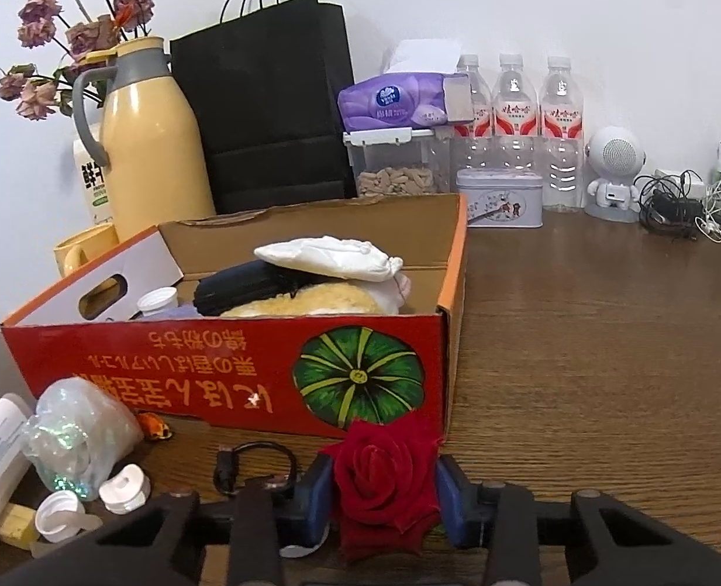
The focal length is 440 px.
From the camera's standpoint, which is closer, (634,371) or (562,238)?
(634,371)

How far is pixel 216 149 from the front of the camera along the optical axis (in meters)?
0.584

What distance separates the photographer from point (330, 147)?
53.6 centimetres

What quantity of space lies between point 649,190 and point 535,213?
20.3 cm

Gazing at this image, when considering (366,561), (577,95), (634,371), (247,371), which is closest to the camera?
(366,561)

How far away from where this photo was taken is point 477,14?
0.511 metres

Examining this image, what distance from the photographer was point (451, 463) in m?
0.115

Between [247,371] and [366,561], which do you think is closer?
[366,561]

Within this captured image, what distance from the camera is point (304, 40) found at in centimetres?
48.2

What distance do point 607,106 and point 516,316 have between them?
43.5 cm

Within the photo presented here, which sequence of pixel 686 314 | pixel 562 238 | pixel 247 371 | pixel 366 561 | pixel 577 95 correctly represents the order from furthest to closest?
pixel 577 95 > pixel 562 238 > pixel 686 314 > pixel 247 371 > pixel 366 561

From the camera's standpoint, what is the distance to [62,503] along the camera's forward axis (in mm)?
164

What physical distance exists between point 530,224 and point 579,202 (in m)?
0.132

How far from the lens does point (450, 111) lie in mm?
457

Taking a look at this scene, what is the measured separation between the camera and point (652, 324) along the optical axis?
267 mm

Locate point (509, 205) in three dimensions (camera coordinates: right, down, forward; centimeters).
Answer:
(17.4, -10.8, 49.1)

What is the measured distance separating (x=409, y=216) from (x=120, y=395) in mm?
269

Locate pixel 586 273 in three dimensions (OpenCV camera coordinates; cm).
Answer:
(20.3, -2.3, 35.7)

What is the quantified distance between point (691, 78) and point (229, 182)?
0.703 m

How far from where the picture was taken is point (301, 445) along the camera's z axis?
7.99 inches

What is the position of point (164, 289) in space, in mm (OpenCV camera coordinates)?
(-194, -8, 400)

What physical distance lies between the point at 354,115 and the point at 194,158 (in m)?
0.204

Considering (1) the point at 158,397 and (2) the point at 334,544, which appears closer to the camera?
(2) the point at 334,544
